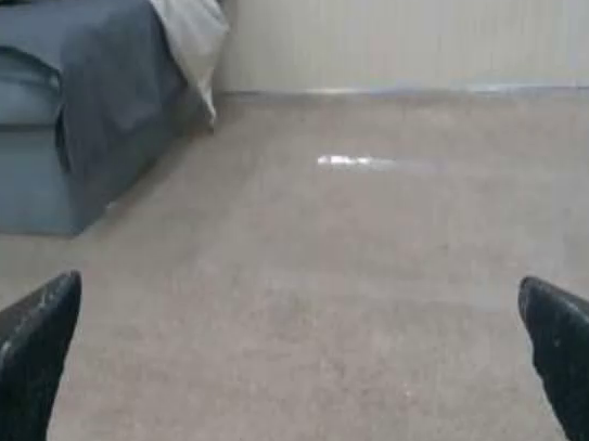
<question>Less than 4000 millimetres between the lens and pixel (271, 21)?</question>
<answer>Yes</answer>
<question>How far apart, point to point, are pixel (89, 264) and pixel (259, 206)?</question>
<answer>I get 333 millimetres.</answer>
<question>Do you think pixel (259, 206) or pixel (222, 126) is closer to the camera?</question>
<answer>Pixel (259, 206), I think.</answer>
<question>What's the distance to pixel (296, 21) from the camera position?</question>
<answer>The camera is 1580 millimetres from pixel (296, 21).</answer>
<question>farther from camera: pixel (290, 197) or pixel (89, 264)?</question>
<answer>Pixel (290, 197) is the farther one.</answer>
